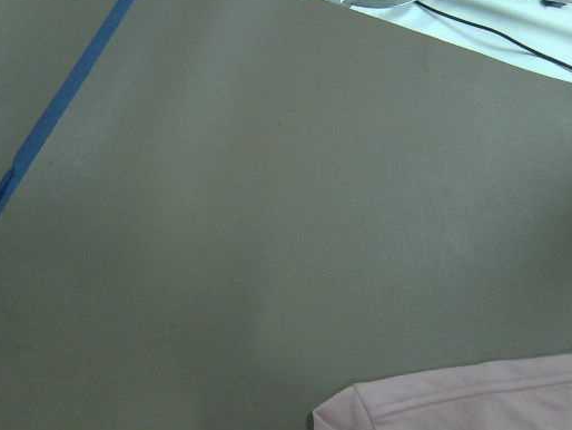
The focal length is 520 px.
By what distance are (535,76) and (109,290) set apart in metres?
0.32

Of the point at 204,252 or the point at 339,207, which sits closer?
the point at 204,252

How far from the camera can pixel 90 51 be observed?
310 mm

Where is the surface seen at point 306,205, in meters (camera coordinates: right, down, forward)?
(0.011, -0.005, 0.290)

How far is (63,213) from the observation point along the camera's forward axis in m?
0.26

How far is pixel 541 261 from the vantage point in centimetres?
30.3

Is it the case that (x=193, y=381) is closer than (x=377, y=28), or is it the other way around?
(x=193, y=381)

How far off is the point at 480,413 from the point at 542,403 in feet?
0.12

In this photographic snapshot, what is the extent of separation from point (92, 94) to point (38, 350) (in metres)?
0.15

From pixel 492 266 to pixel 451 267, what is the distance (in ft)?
0.08

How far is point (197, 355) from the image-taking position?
0.790 ft

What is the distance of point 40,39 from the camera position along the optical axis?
30.7cm

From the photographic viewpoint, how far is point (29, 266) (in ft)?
0.80

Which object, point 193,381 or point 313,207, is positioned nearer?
point 193,381

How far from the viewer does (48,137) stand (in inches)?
10.93

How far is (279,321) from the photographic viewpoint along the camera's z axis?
0.26 m

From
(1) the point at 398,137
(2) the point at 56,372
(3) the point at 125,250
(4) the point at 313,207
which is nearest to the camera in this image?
(2) the point at 56,372

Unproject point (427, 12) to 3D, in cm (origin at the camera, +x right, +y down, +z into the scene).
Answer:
(14.6, -20.8, 54.5)

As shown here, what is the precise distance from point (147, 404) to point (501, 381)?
0.17m

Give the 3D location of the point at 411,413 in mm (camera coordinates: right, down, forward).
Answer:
(59, 94, 246)

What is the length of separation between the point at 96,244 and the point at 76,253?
10 millimetres

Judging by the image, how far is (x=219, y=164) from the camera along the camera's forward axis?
291 mm

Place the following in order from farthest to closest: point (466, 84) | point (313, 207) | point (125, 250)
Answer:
point (466, 84) > point (313, 207) > point (125, 250)
